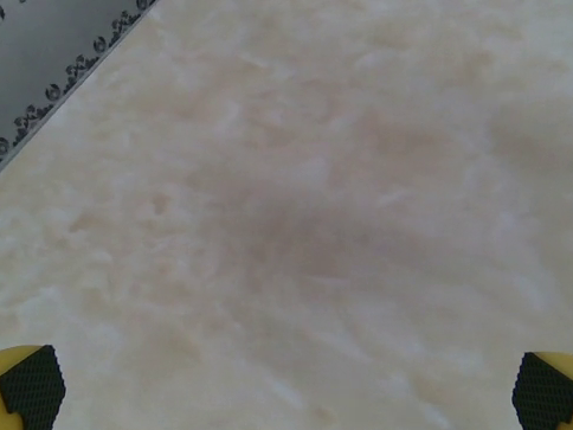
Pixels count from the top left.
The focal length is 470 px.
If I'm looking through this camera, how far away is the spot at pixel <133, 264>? 0.263 m
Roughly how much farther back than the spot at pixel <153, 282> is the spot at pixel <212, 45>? 0.080 m
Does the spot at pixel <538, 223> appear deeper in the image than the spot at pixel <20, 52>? No
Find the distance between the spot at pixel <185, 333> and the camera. 0.243 m
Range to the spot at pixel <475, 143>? 0.283 m
